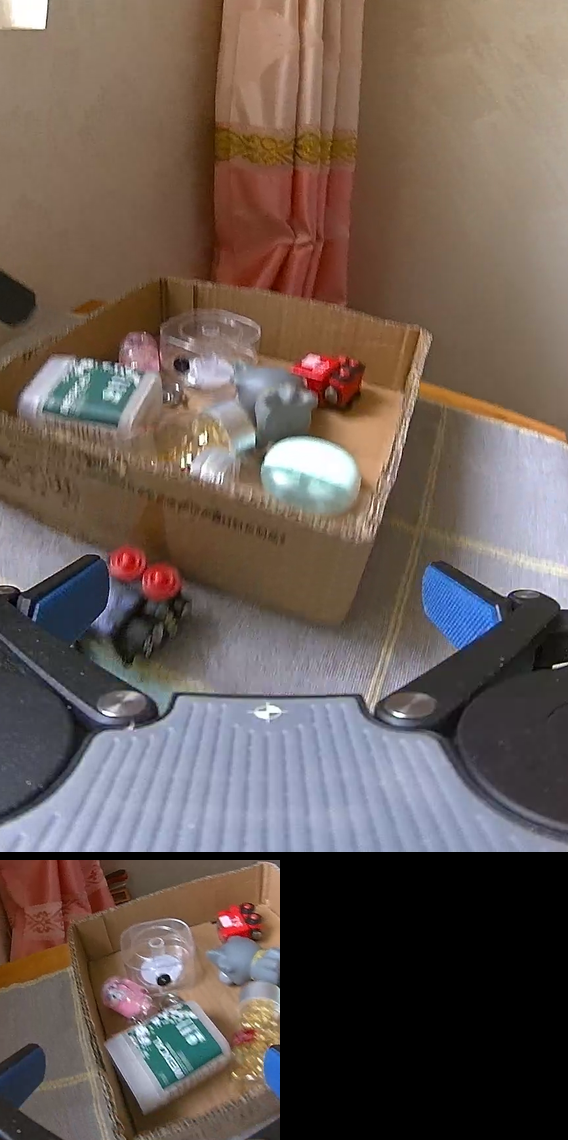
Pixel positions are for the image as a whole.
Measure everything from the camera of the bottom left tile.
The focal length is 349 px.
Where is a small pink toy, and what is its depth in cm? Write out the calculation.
Pixel: (123, 995)
Edges: (118, 1013), (136, 983)
Apparent size = √((136 - 118)² + (1013 - 983)²) = 35 px
Physical size ≈ 3.3 cm
Distance = focal length · physical size / apparent size = 349 · 3.3 / 35 = 32.9 cm
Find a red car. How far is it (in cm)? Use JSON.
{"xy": [238, 922], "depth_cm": 37.1}
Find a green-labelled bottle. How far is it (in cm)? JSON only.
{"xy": [170, 1053], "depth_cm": 25.6}
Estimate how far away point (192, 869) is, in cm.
116.9
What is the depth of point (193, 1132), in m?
0.211
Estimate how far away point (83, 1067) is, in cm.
32.1
